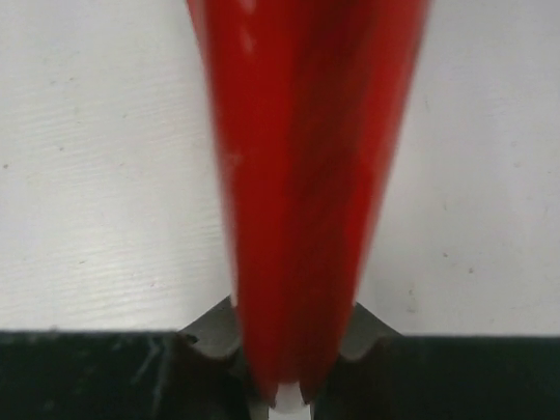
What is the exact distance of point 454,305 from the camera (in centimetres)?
21.3

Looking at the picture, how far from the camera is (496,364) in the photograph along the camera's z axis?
0.032 m

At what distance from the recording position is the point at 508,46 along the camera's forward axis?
0.231 metres

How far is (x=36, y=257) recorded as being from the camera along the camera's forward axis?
20.7cm

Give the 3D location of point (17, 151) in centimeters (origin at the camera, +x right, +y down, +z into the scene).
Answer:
(-13.6, -3.0, 21.2)

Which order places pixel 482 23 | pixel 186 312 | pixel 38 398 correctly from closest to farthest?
pixel 38 398 < pixel 186 312 < pixel 482 23

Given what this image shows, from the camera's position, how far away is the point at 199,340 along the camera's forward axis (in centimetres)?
7.3

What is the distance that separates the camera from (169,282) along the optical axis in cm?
20.8

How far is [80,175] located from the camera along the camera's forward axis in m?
0.212

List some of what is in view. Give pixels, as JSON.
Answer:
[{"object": "red cable", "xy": [303, 172]}]

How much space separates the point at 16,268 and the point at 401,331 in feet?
0.658

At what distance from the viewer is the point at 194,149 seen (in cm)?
21.6

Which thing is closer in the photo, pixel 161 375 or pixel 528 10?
pixel 161 375

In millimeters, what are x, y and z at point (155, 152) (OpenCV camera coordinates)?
(-66, -30, 215)

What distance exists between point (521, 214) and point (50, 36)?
0.901 feet

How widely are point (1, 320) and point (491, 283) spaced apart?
0.835ft

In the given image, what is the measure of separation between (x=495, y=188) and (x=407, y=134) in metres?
0.058

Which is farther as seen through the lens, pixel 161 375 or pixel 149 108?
pixel 149 108
